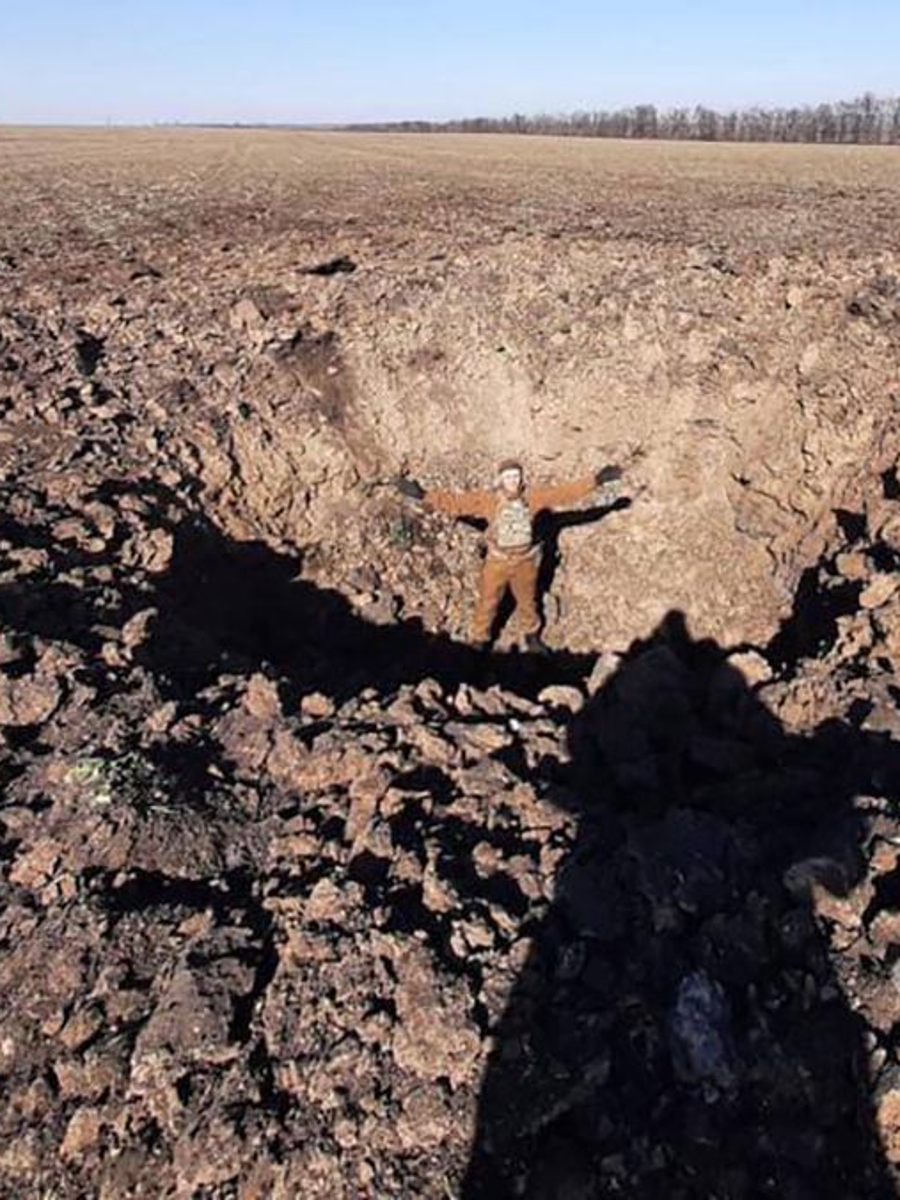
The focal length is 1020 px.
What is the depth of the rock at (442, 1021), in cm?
288.1
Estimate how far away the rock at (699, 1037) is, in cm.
293.9
